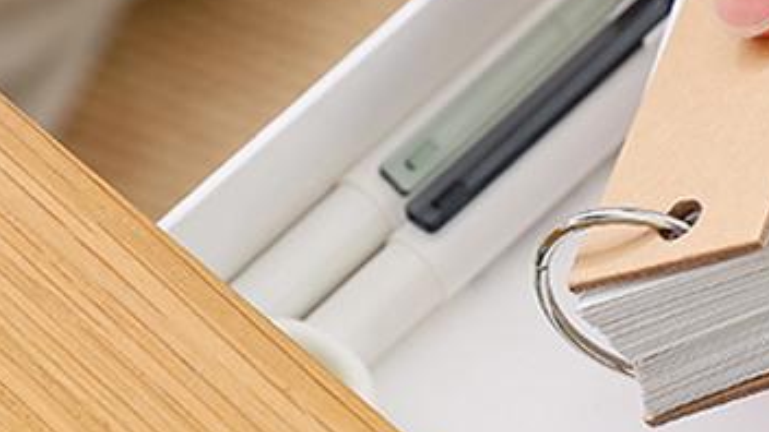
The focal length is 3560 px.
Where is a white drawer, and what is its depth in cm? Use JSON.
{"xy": [573, 404], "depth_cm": 58.1}
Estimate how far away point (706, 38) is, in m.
0.523
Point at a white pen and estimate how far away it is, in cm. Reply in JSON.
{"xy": [435, 138], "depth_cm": 59.3}
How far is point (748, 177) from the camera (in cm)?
48.9
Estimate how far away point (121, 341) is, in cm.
44.9
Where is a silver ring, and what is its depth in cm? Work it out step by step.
Position in the image: (580, 228)
Opposite edges: (560, 332), (628, 206)
Span in the image = √((628 − 560)² + (332 − 206)²) = 143 px
Physical span ≈ 2.0 cm
Depth = focal length × physical span / span in the image = 3560 × 2.0 / 143 = 49.8 cm
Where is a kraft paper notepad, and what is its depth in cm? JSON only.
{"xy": [759, 182], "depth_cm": 48.7}
